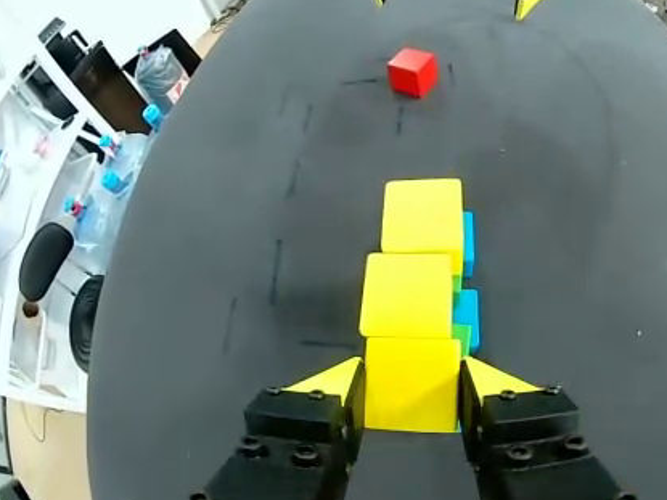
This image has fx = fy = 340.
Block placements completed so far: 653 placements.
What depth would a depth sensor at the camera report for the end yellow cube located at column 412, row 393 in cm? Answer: 9.8
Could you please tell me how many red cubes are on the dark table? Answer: One red cube
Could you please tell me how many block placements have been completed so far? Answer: 653 placements
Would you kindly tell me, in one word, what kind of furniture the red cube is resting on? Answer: Table
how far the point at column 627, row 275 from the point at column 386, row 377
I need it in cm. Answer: 18.0
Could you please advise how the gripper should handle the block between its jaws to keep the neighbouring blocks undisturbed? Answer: Grip gently and move slowly
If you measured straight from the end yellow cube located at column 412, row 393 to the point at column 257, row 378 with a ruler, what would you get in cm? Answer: 14.3
